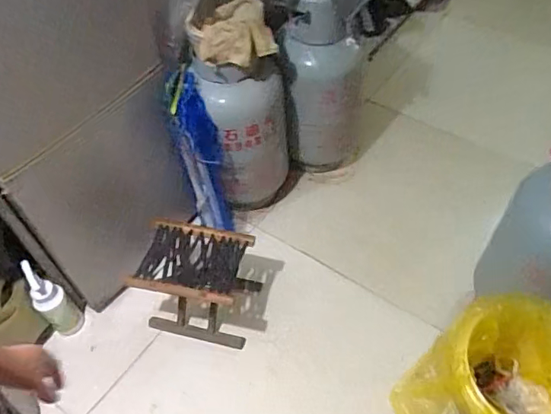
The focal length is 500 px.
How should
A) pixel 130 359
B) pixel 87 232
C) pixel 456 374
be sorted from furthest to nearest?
pixel 130 359
pixel 87 232
pixel 456 374

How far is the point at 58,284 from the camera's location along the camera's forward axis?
1.401 meters

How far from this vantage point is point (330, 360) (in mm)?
1451

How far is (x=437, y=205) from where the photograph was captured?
181.2cm

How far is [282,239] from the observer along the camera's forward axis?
5.657ft

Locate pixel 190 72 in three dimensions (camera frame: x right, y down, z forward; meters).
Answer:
(-0.233, -0.369, 1.384)

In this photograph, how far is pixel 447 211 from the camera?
1.792 metres

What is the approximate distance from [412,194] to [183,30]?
1.008 meters

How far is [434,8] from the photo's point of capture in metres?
2.594

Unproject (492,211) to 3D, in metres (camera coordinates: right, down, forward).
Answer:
(0.746, 0.017, 1.734)

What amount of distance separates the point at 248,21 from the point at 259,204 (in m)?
0.654

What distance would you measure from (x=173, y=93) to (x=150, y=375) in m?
0.807

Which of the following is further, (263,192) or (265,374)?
(263,192)

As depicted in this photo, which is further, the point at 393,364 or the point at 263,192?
the point at 263,192

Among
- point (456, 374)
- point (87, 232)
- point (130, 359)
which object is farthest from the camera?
point (130, 359)

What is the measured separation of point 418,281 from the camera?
5.571 ft

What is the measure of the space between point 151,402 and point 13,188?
71.1cm

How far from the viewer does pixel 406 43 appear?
2.286 meters

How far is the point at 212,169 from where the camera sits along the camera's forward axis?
1.483m

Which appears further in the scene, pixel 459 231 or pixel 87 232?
pixel 459 231

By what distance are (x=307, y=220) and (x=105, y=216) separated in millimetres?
710

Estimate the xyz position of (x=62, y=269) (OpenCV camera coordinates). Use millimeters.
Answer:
(-575, 168, 1362)

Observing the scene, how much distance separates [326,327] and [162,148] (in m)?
0.719
